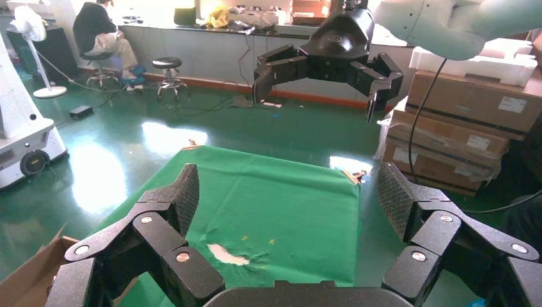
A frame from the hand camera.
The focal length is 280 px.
the box at pixel [26, 281] compared to the point at [202, 49], nearer:
box at pixel [26, 281]
lens-to-point at [77, 126] distance (m):
2.31
closer to camera (the point at [57, 27] vs the point at [289, 36]):
point at [289, 36]
the point at [482, 110] camera distance (m):
1.44
distance between the box at pixel [26, 281] and the point at [289, 36] (m):
2.53
the point at [41, 202] z-depth (m):
1.57
sensor-to-point at [414, 96] distance (m):
1.58
